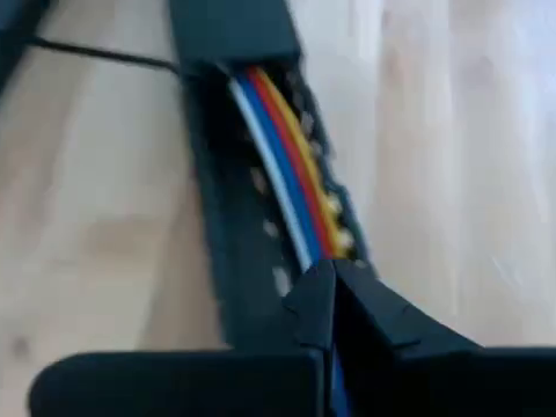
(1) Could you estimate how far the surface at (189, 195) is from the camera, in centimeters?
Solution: 17.1 centimeters.
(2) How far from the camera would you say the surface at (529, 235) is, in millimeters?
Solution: 172 millimeters.
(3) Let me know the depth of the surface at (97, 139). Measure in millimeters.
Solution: 179 millimeters.
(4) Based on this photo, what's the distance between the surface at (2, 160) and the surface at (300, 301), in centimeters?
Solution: 16.3 centimeters.
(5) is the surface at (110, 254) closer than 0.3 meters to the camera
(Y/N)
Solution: Y.
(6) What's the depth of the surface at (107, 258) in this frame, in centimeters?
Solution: 15.9 centimeters.
